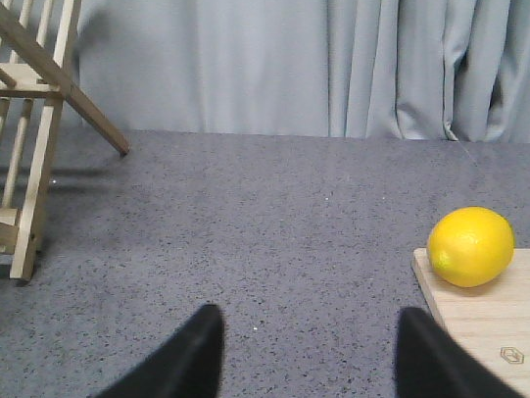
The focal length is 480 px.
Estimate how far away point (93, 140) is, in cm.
69.6
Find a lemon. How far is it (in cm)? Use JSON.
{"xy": [472, 240], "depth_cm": 40.2}
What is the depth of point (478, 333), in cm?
38.1
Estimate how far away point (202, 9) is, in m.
0.670
